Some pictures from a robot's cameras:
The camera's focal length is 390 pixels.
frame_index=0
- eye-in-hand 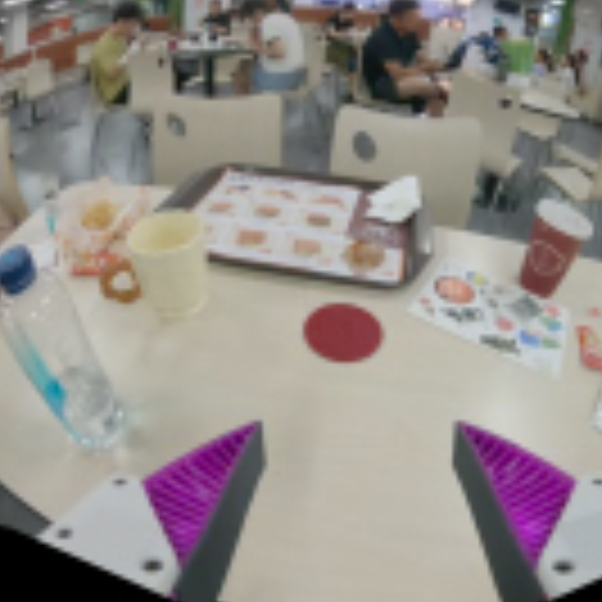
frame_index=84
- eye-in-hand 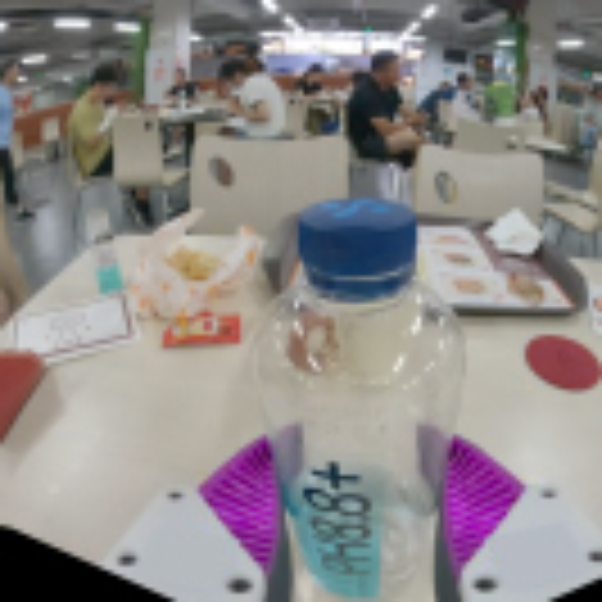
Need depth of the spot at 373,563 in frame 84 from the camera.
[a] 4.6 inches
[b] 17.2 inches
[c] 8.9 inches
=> [a]
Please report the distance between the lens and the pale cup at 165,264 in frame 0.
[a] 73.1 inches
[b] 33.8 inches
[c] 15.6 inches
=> [c]
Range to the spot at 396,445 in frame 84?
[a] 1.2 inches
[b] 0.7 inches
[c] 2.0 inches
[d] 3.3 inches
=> [d]
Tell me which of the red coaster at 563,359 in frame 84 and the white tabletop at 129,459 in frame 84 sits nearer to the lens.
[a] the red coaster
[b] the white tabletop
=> [b]
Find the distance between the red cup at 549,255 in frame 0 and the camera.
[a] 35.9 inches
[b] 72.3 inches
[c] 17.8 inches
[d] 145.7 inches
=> [c]
